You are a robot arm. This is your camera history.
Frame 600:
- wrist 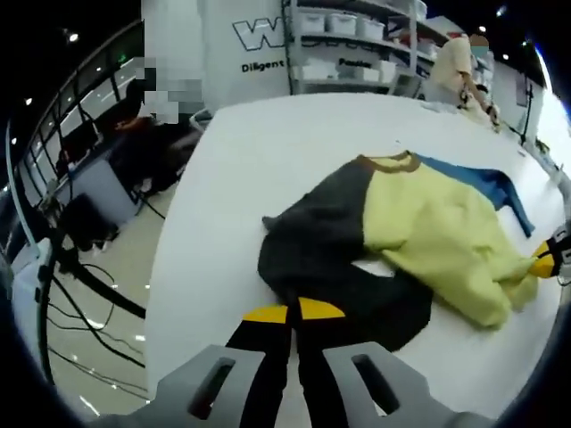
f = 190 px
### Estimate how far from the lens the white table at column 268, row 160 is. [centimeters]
34.3

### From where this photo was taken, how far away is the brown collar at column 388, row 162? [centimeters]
29.6

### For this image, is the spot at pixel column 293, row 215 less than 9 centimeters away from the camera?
No

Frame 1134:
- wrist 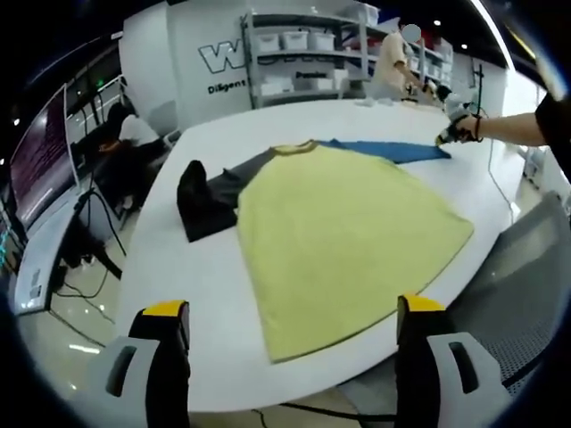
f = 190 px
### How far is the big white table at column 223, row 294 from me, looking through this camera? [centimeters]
20.0

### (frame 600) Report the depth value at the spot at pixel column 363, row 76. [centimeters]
166.1

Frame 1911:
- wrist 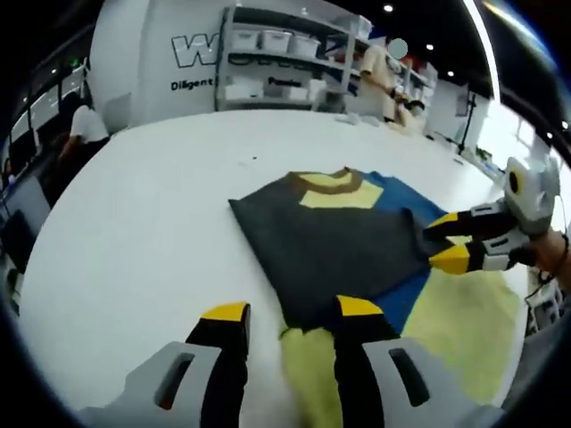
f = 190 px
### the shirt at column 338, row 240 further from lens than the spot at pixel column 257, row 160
No

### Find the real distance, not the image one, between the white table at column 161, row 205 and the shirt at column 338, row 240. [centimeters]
21.9

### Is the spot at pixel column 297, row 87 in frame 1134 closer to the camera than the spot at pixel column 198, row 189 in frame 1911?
No

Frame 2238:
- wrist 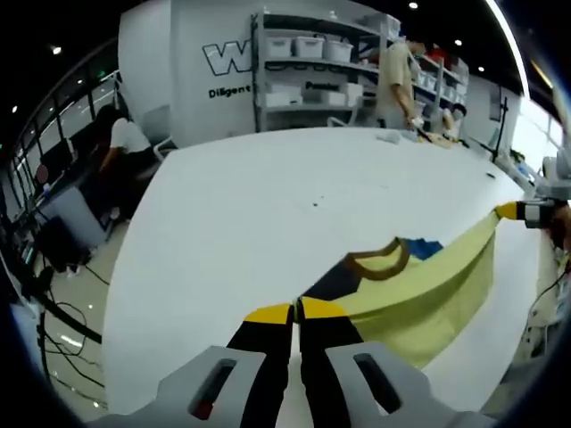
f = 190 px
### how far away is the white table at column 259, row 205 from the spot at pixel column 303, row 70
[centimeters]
249.2

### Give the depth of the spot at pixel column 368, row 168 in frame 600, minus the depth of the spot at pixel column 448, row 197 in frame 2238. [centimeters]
-16.1

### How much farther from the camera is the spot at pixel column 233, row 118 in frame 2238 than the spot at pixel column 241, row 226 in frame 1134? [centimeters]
186.3

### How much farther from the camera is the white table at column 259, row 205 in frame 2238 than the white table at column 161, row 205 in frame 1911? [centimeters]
21.6

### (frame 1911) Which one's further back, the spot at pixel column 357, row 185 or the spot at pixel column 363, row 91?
spot at pixel column 363, row 91

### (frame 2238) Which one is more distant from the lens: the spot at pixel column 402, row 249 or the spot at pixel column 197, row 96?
spot at pixel column 197, row 96

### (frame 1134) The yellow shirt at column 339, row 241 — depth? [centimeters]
24.1

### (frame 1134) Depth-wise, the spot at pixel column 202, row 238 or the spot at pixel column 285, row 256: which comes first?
spot at pixel column 285, row 256

